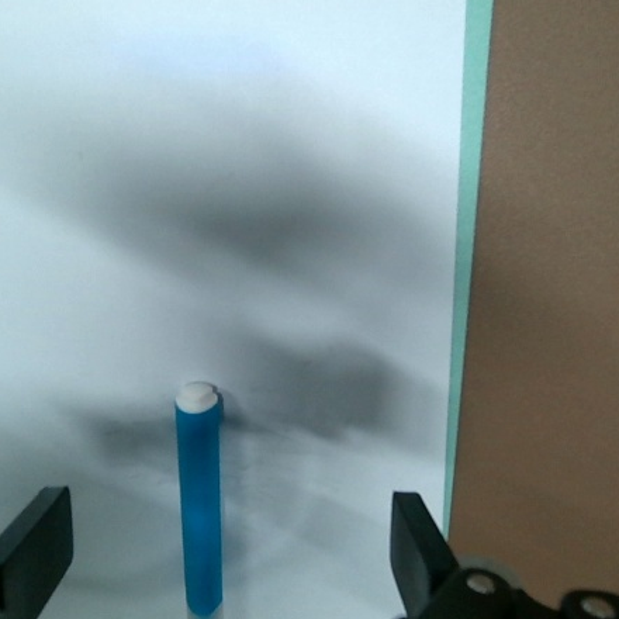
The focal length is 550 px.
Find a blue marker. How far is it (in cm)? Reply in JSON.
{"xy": [199, 403], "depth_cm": 19.8}
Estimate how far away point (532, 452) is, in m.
0.21
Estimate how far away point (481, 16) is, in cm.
16.6
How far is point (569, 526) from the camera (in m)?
0.22
